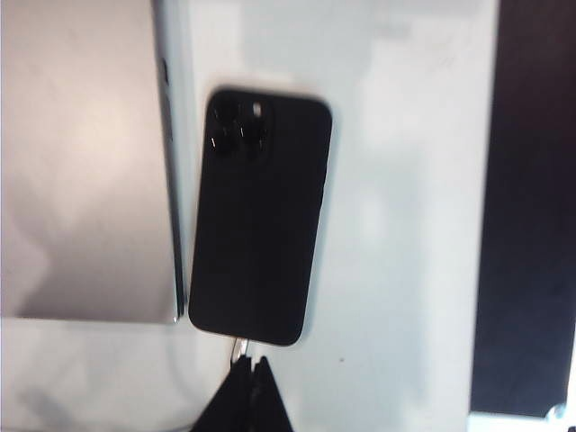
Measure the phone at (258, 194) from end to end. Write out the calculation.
Real span ~ 15.9 cm
Edges: (242, 336), (271, 93)
Apparent span = sqrt((271 - 242)**2 + (336 - 93)**2) = 245 px
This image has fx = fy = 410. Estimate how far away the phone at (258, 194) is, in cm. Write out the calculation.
Depth = focal length * real span / apparent span = 410 * 15.9 / 245 = 26.6 cm
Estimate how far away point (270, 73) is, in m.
0.251
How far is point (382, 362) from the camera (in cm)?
27.5
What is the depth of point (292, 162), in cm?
24.3
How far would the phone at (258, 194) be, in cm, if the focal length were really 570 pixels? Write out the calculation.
Depth = focal length * real span / apparent span = 570 * 15.9 / 245 = 37.0 cm
